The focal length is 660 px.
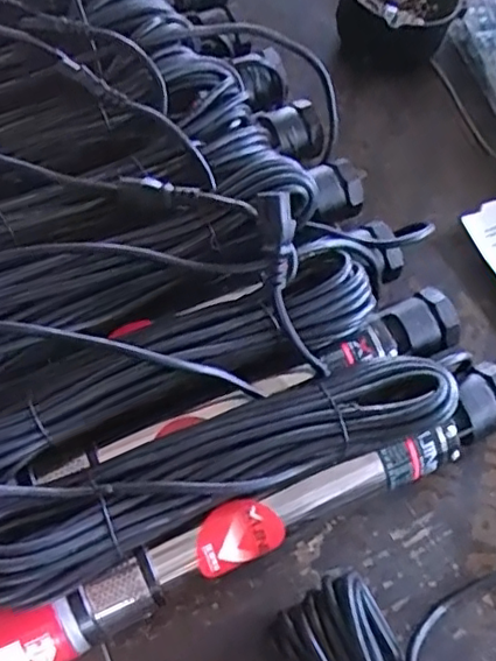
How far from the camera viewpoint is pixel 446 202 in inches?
25.98

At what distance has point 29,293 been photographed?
476mm

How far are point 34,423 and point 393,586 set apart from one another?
0.968ft

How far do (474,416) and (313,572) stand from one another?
0.575ft

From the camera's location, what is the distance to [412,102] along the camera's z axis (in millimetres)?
707

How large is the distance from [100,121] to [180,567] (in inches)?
14.48

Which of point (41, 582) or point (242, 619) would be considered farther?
point (242, 619)

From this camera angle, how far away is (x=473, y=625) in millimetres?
495

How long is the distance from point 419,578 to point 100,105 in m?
0.463

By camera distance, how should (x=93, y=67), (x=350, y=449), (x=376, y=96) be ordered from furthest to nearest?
(x=376, y=96)
(x=93, y=67)
(x=350, y=449)

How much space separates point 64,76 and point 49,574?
0.397 m

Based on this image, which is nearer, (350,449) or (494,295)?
(350,449)

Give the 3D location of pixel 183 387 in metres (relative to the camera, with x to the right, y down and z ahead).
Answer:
(-0.048, 0.043, 0.496)

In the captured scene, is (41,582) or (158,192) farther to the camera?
(158,192)

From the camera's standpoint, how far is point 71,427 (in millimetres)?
454

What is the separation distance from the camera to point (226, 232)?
1.690 ft

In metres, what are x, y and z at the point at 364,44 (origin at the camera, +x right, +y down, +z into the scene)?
(0.129, -0.317, 0.730)

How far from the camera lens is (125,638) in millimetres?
483

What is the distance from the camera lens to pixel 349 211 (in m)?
0.635

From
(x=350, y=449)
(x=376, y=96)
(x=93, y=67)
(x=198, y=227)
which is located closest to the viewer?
(x=350, y=449)

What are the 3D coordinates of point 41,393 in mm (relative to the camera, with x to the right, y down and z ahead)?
(-140, 43, 448)

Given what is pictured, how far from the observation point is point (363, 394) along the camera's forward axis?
46.6 centimetres

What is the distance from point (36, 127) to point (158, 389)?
254mm
